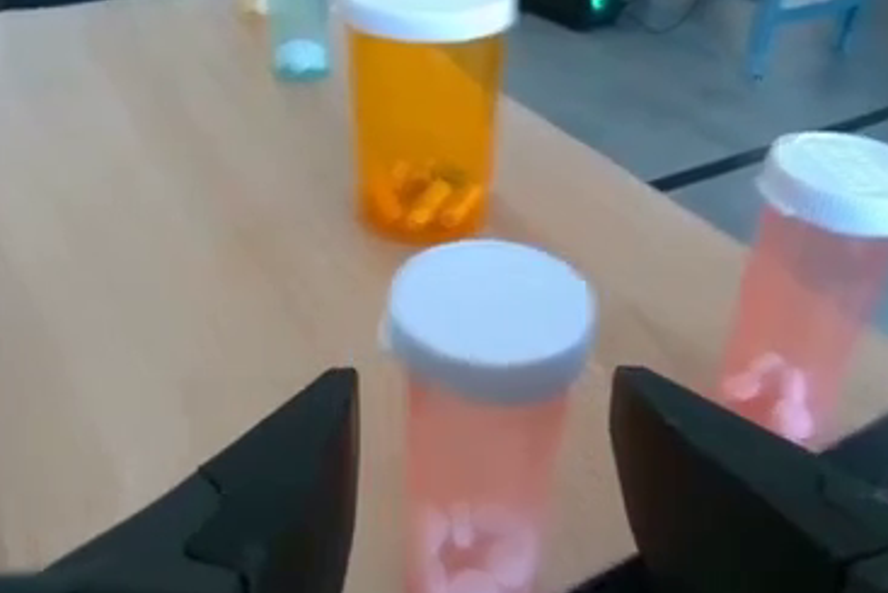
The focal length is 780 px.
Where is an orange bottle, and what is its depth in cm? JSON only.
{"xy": [429, 98], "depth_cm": 20.5}
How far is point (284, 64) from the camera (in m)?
0.321
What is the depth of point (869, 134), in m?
2.517
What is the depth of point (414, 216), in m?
0.221
